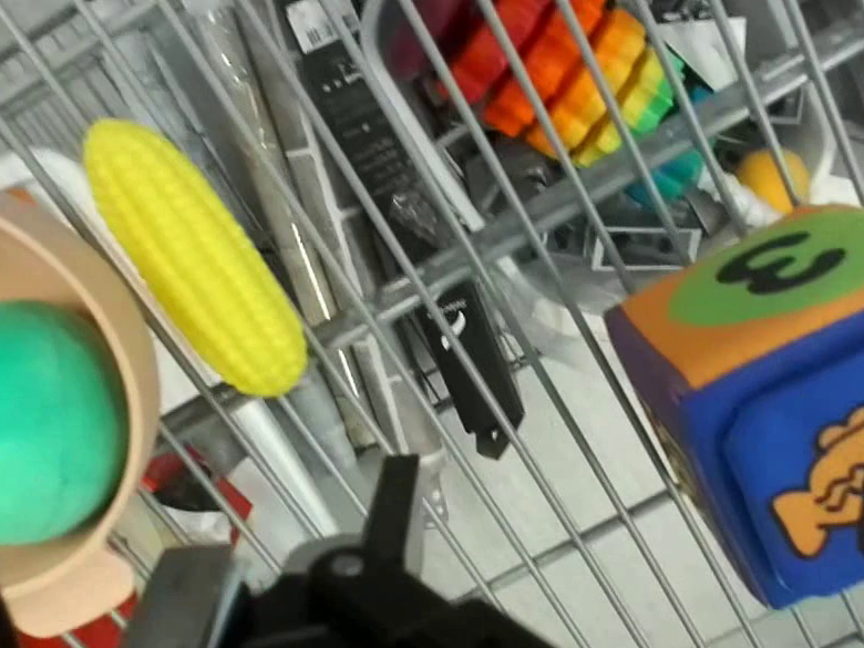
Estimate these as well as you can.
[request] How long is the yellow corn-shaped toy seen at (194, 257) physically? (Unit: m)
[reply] 0.091 m
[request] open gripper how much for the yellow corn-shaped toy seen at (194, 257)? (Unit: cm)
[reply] 3.1 cm
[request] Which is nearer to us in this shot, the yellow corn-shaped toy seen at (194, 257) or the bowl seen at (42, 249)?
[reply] The bowl
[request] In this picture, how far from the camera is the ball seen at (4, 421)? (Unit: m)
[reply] 0.206 m
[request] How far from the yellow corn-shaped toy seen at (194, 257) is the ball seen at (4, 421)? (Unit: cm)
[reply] 6.5 cm
